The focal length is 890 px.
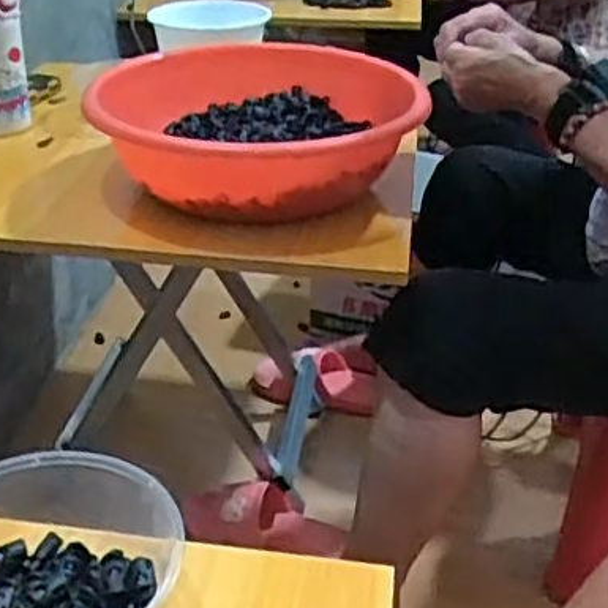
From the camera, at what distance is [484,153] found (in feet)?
3.816

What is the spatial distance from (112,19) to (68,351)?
2.009 ft

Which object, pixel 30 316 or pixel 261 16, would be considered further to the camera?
pixel 30 316

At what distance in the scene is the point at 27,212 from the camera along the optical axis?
0.907 m

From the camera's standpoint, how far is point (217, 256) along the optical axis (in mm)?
833

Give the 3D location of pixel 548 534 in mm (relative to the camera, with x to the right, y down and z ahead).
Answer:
(330, 311, 1250)

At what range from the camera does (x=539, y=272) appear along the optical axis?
4.235 ft

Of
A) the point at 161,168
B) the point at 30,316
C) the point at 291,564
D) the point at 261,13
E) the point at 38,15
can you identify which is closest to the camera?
the point at 291,564

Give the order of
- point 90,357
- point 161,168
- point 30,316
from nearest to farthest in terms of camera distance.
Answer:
1. point 161,168
2. point 30,316
3. point 90,357

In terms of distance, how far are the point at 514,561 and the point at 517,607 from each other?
59 millimetres

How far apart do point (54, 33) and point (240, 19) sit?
39.4 cm

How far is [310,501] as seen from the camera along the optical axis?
1250 mm

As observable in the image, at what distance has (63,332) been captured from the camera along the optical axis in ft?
5.342

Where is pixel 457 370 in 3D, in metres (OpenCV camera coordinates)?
(0.160, 0.069, 0.950)

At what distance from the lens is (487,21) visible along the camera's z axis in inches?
36.81

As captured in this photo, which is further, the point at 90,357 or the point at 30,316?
the point at 90,357

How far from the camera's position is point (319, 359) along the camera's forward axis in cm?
145.0

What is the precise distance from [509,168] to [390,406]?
0.424m

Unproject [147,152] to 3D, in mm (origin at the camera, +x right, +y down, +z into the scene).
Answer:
(-143, -139, 806)

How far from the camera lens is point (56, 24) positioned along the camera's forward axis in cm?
136.1

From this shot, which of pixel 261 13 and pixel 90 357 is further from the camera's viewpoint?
pixel 90 357

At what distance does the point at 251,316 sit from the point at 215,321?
31.6 centimetres

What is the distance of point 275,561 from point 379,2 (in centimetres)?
144.2
